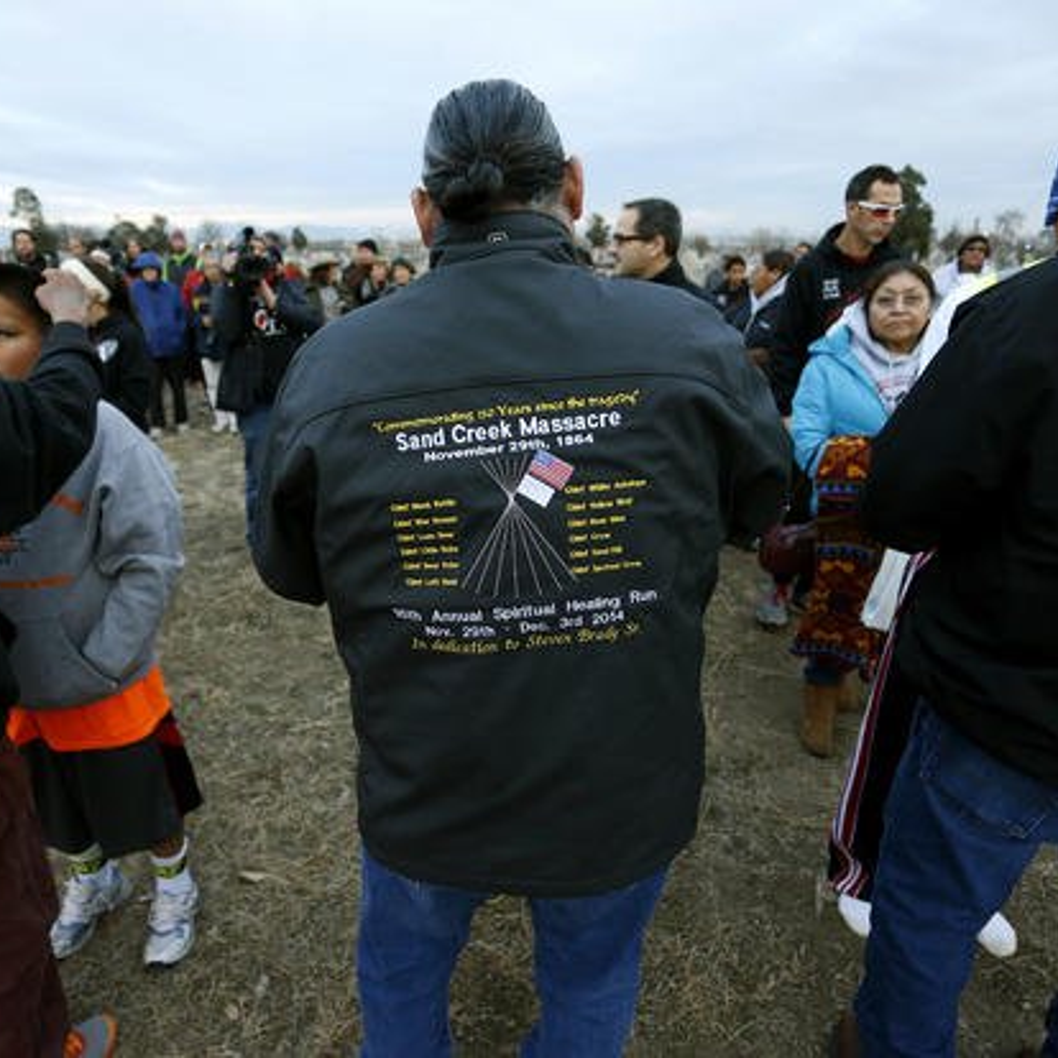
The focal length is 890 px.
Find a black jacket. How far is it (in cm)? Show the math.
Position in the image: (520, 550)
Edges: (514, 213), (525, 893)
Size in the image = √((525 − 514)² + (893 − 213)²) = 680 px
True size ≈ 84.3 cm
Distance = focal length × true size ÷ size in the image = 890 × 84.3 ÷ 680 = 110.3 cm
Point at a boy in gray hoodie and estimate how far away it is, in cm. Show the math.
Position in the image: (88, 642)
Edges: (21, 269), (149, 964)
Size in the image = √((149 − 21)² + (964 − 269)²) = 707 px
True size ≈ 131.3 cm
Distance = focal length × true size ÷ size in the image = 890 × 131.3 ÷ 707 = 165.3 cm
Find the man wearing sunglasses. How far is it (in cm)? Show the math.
Position in the image: (821, 310)
Edges: (755, 617), (867, 167)
Size in the image = √((867 − 755)² + (617 − 167)²) = 464 px
True size ≈ 155.1 cm
Distance = focal length × true size ÷ size in the image = 890 × 155.1 ÷ 464 = 297.5 cm
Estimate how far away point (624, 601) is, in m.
1.10
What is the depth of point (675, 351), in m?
1.08
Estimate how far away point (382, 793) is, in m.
1.20
